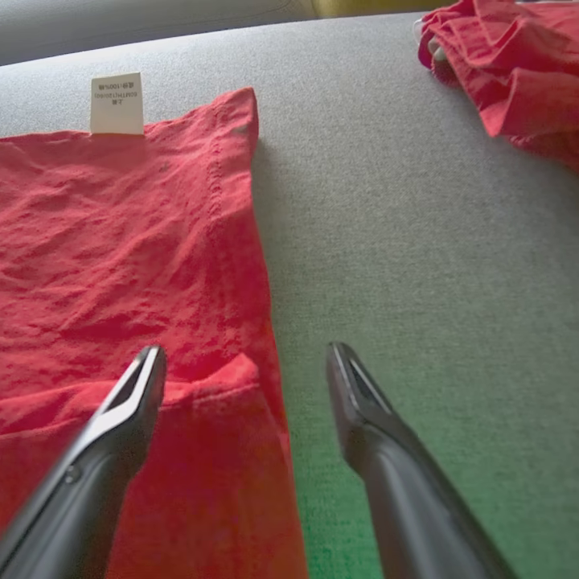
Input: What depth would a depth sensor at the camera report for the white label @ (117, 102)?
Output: 20.3 centimeters
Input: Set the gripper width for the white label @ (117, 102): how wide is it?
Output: 2.7 centimeters
